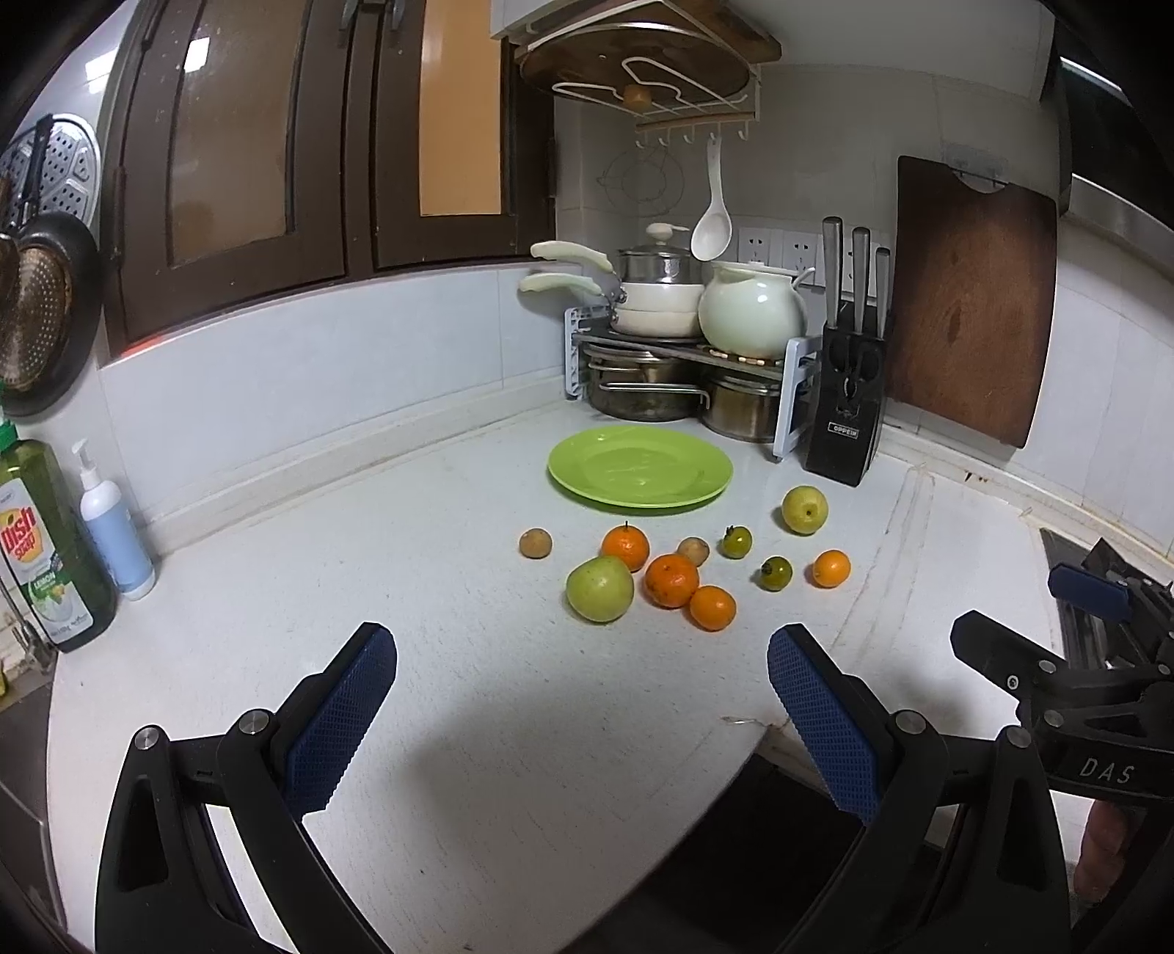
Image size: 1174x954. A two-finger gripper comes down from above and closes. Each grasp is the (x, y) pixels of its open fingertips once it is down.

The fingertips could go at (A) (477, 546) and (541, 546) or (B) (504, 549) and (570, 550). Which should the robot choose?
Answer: B

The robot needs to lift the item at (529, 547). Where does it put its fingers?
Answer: [[516, 550], [558, 550]]

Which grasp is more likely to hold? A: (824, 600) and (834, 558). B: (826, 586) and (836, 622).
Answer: A

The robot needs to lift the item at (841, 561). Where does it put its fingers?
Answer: [[795, 559], [861, 597]]

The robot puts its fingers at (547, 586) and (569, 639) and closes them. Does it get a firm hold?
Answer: No

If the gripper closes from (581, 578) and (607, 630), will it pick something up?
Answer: Yes

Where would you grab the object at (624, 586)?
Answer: [[547, 594], [656, 602]]

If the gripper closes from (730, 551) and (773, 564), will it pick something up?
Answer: No

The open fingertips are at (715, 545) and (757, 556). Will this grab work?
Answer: Yes

